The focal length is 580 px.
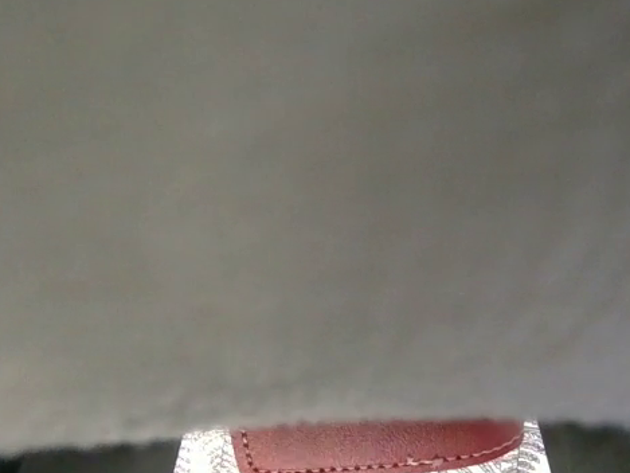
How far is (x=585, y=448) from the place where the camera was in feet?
0.342

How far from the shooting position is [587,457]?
0.103 m

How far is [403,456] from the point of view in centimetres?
13.7

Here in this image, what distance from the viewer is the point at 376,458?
13.7 cm

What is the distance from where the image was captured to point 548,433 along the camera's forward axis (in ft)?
0.403

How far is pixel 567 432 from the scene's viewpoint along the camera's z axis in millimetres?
114
